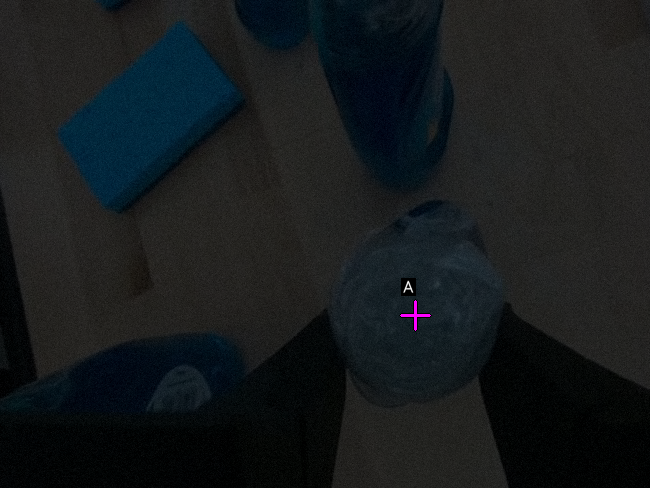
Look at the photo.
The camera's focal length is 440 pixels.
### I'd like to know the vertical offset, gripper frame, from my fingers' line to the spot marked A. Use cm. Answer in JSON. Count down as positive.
{"down_cm": -1.2}

